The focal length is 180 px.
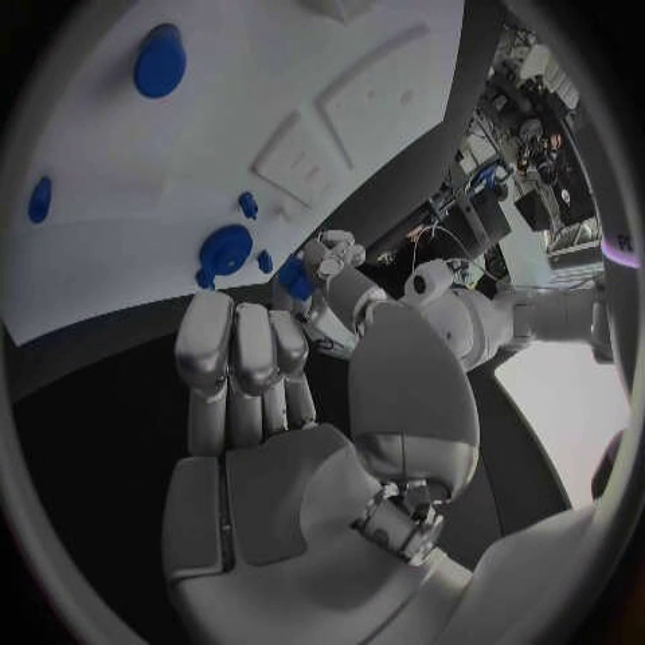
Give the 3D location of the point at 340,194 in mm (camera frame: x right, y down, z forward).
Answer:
(33, -147, 234)

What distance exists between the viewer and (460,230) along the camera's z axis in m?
0.985

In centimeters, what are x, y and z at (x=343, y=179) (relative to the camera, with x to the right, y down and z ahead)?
(3.3, -14.6, 20.3)

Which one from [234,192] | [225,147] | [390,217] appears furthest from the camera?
[390,217]

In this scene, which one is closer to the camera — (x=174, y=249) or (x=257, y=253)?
(x=174, y=249)

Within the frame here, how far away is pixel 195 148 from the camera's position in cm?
7.9

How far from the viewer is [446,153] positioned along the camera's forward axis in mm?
273

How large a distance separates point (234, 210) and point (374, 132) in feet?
0.530

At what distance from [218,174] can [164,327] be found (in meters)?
0.248

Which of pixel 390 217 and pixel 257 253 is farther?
pixel 390 217

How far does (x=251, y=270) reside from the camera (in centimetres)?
27.9

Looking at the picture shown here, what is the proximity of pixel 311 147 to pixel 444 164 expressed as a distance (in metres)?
0.415

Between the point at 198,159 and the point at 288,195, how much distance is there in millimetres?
107

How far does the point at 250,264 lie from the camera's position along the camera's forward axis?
0.258 m

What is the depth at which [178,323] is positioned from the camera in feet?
0.883

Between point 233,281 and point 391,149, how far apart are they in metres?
0.282

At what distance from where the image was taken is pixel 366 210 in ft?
1.169

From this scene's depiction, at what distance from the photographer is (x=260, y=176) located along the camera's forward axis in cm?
13.6

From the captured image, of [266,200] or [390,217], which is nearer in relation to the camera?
[266,200]

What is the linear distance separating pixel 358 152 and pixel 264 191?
0.368 ft

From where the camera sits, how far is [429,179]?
364mm

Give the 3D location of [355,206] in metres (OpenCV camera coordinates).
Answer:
(0.073, -0.179, 0.317)

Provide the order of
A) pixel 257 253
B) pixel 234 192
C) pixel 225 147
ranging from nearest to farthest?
1. pixel 225 147
2. pixel 234 192
3. pixel 257 253
